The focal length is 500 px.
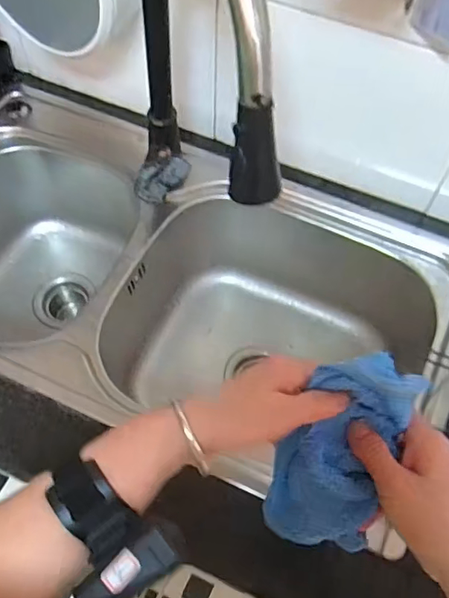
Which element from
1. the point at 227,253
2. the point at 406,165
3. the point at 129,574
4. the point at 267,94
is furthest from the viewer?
the point at 227,253

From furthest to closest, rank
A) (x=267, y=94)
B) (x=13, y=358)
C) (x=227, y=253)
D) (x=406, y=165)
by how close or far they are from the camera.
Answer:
(x=227, y=253), (x=406, y=165), (x=13, y=358), (x=267, y=94)

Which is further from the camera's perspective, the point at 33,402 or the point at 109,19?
the point at 109,19

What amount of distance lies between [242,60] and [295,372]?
10.26 inches

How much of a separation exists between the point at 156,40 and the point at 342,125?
0.303m

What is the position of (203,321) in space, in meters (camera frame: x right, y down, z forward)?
(-0.037, 0.045, 0.864)

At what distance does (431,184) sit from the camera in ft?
2.389

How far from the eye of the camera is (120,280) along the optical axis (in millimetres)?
692

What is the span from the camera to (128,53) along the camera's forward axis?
0.795m

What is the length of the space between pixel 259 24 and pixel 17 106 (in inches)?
21.65

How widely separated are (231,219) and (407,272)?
0.274m

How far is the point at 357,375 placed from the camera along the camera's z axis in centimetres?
31.6

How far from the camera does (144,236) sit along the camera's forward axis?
2.448 feet

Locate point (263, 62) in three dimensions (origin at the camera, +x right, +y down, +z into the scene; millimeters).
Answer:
(31, -182, 443)

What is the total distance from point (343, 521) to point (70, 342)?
42.1 centimetres

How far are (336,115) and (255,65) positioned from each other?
0.378 metres

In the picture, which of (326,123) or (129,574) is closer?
(129,574)

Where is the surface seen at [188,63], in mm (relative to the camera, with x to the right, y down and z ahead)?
(-50, -308, 750)

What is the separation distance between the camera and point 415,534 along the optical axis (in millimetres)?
290

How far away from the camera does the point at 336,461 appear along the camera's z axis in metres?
0.327

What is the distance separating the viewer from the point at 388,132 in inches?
29.57

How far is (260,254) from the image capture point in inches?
33.32
